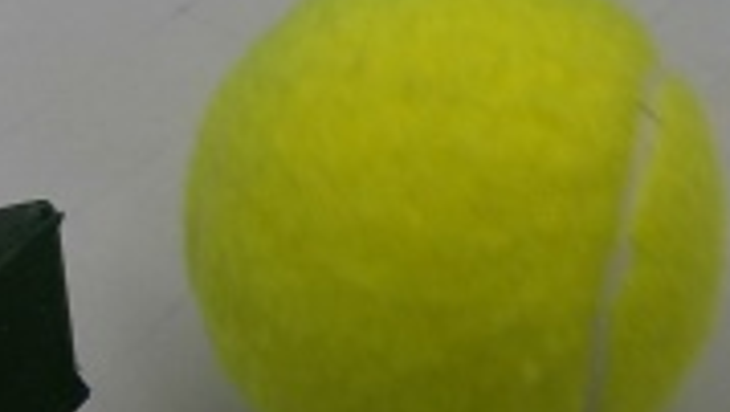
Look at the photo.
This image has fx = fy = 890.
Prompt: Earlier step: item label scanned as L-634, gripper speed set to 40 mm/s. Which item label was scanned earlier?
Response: The item label scanned earlier was L-634.

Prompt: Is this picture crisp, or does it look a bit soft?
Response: It looks soft and somewhat blurry, without much fine detail.

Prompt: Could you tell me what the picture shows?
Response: A close-up of a yellow-green tennis ball on a pale grey surface, with a dark object poking in at the left edge.

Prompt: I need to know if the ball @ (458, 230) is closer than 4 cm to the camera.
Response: no

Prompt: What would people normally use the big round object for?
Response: Playing tennis

